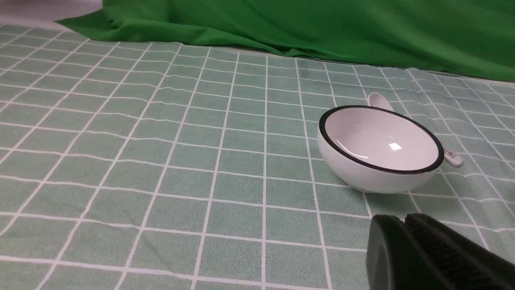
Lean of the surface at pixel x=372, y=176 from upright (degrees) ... 13
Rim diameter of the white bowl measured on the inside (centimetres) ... 10.5
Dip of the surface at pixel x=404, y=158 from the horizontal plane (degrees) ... 41
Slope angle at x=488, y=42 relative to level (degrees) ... 87
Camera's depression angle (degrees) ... 35
